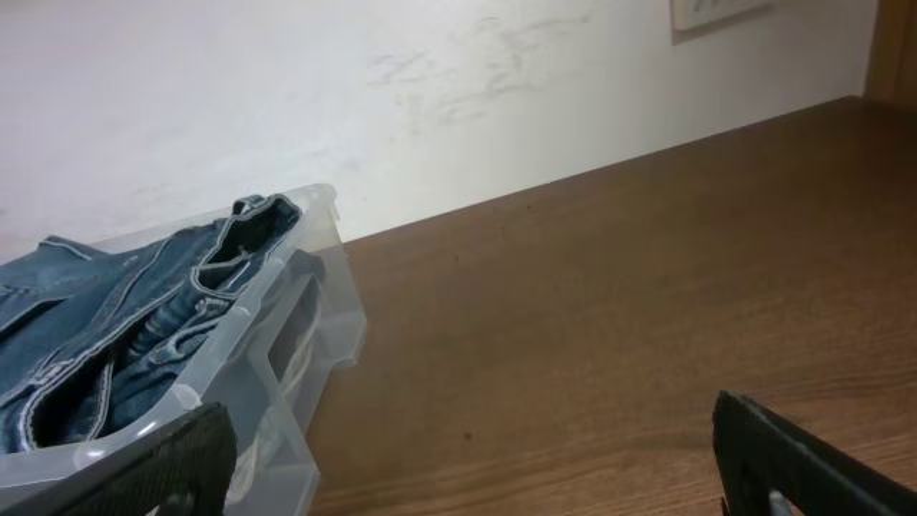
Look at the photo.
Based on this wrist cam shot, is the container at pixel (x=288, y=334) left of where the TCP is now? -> yep
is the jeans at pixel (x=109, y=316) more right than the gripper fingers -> nope
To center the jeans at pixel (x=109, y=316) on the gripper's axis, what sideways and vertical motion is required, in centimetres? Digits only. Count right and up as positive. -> -23.7, -9.7
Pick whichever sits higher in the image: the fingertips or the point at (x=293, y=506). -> the fingertips
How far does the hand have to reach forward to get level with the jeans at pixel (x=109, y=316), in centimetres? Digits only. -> 19.6
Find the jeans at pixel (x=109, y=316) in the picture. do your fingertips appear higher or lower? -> lower
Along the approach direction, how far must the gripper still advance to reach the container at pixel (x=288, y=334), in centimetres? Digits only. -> 20.0
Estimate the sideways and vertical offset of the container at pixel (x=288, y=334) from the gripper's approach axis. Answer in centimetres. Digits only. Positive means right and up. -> -11.7, -11.4
